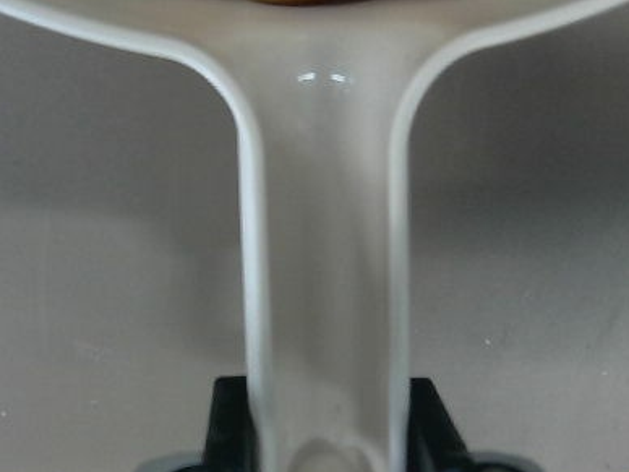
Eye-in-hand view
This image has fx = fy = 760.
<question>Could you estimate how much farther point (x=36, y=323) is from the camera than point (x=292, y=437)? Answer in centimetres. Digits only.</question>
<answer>6.0</answer>
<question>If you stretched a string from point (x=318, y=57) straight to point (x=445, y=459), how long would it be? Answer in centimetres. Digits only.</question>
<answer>8.4</answer>
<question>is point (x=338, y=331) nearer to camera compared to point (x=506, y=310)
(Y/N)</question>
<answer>Y</answer>
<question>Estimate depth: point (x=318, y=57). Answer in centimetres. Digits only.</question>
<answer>15.9</answer>
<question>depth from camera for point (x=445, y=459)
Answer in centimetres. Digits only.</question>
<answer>12.3</answer>
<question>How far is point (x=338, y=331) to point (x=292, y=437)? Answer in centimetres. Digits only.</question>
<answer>2.4</answer>
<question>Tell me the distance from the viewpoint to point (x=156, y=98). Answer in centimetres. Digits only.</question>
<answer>19.7</answer>
